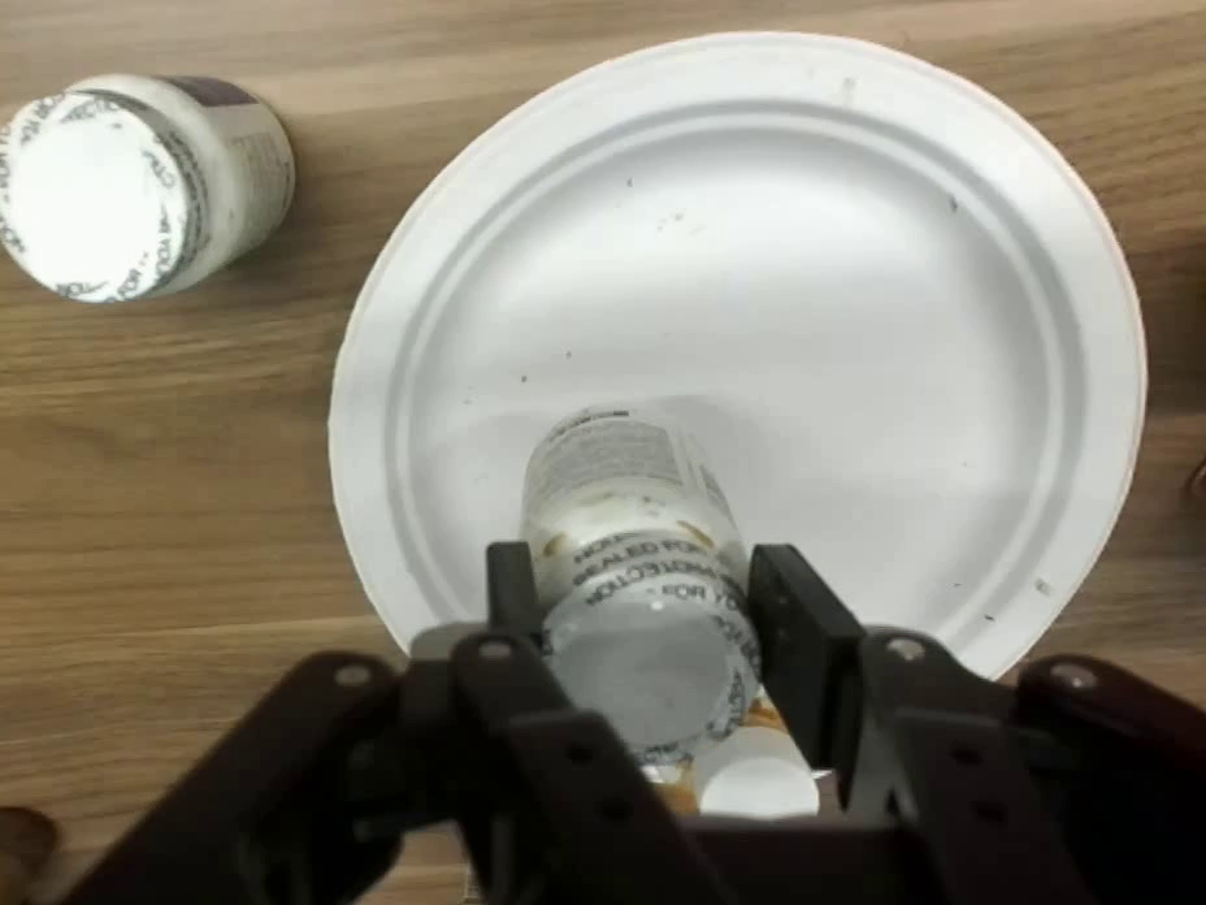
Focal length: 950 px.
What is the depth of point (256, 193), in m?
0.219
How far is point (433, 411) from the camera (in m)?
0.278
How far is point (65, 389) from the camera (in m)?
0.288
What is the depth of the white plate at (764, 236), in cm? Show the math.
Real size ~ 20.5 cm
Opposite edges: (349, 327), (1143, 366)
Size in the image = sqrt((1143 - 349)**2 + (366 - 327)**2) = 795 px
Depth = focal length * real size / size in the image = 950 * 20.5 / 795 = 24.5 cm
